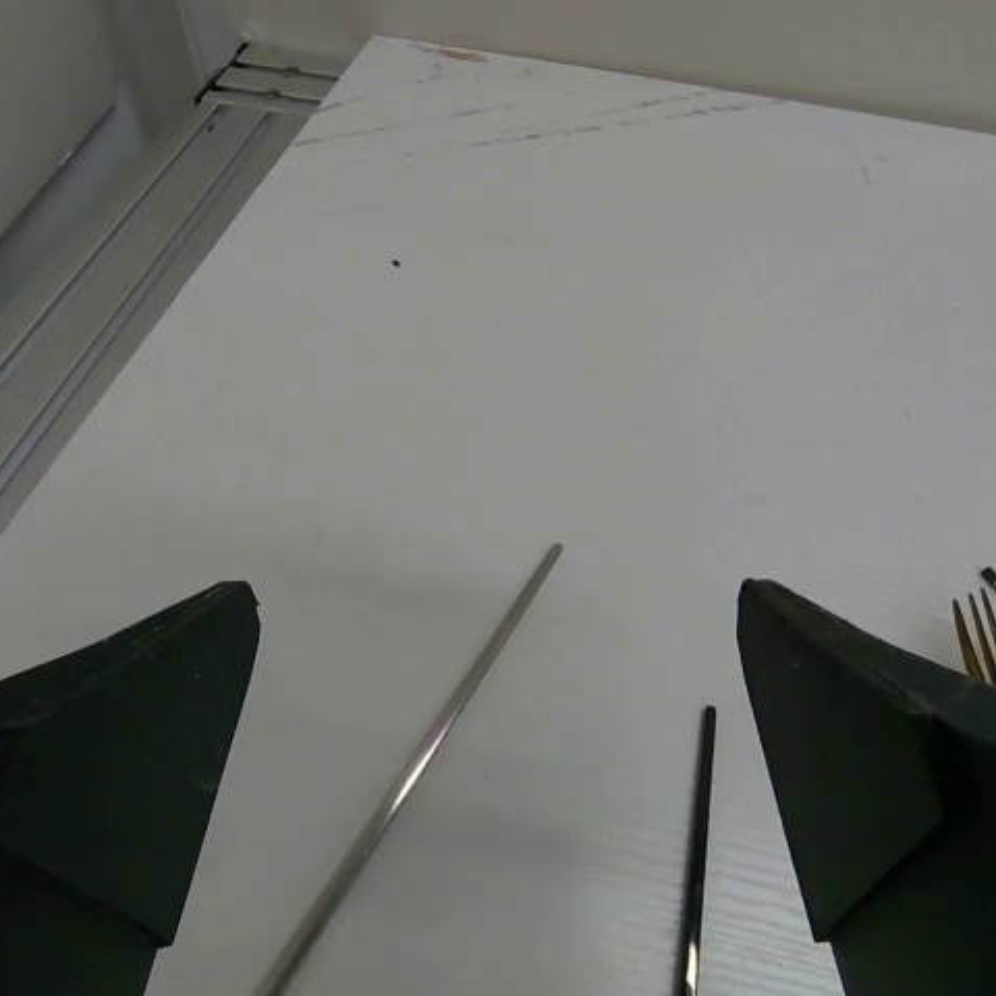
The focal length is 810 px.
Operator: If the camera were centred on the dark chopstick at (x=700, y=849) and should pan to centre the silvery chopstick at (x=424, y=758), which pan direction would be an error, right or left?
[a] left [b] right
Robot: [b] right
Operator: Picture this frame reflected across its horizontal center line. On which side of the dark chopstick at (x=700, y=849), right or left, does the silvery chopstick at (x=424, y=758) land?
[a] left [b] right
Robot: [a] left
